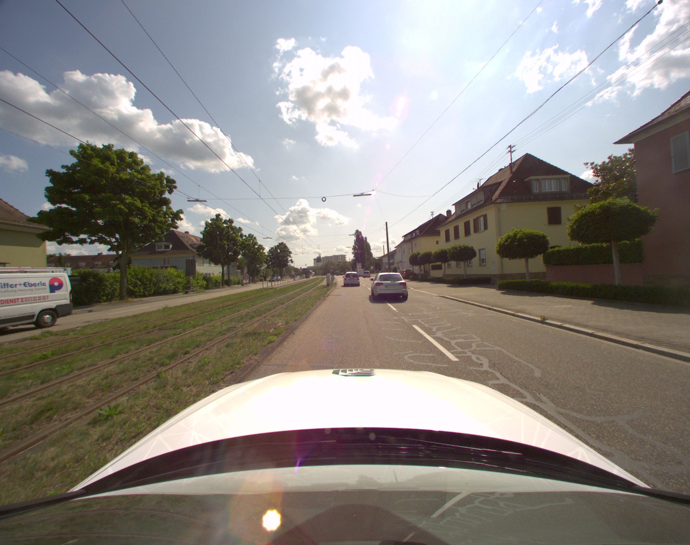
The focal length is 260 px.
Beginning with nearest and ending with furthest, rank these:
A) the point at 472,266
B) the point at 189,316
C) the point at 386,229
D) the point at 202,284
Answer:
the point at 189,316 → the point at 472,266 → the point at 202,284 → the point at 386,229

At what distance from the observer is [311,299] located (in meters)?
14.9

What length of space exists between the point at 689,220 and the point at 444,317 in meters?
10.1

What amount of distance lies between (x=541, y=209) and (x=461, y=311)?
18.4 metres

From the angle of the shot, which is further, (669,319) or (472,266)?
(472,266)

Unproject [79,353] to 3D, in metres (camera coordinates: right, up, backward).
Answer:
(-6.11, -1.84, -5.84)

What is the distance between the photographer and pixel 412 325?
289 inches

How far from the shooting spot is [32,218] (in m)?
18.4

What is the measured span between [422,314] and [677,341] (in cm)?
550

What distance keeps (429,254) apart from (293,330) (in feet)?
89.8

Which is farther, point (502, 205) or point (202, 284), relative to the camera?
point (202, 284)

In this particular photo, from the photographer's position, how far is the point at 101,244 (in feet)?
61.9

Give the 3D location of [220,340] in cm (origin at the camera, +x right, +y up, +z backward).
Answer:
(-317, -169, -635)

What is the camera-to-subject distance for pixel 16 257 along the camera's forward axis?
20.3 metres

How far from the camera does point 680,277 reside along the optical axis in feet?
32.7

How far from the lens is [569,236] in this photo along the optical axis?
35.5ft

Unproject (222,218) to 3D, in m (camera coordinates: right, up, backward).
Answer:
(-21.26, 8.63, -43.06)

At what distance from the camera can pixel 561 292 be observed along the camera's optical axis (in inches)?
449

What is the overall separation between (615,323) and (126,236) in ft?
90.4

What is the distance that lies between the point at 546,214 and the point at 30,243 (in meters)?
43.0

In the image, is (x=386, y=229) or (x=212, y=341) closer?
(x=212, y=341)

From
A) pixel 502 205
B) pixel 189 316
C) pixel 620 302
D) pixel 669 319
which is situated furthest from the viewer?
pixel 502 205

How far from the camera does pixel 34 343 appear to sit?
7.12 metres
